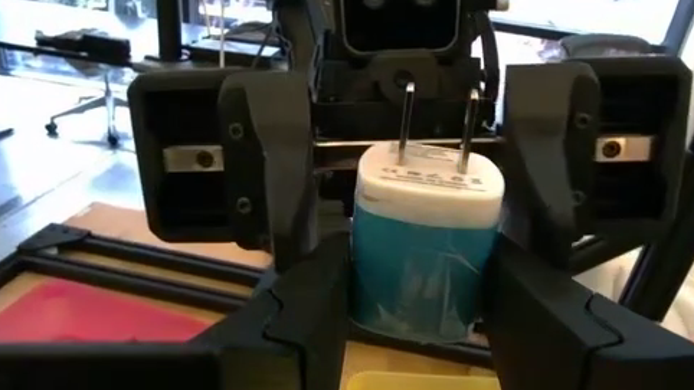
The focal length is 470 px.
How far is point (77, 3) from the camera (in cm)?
310.4
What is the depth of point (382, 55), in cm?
17.3
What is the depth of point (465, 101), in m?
0.17
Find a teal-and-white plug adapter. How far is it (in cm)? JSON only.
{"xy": [429, 246], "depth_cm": 8.8}
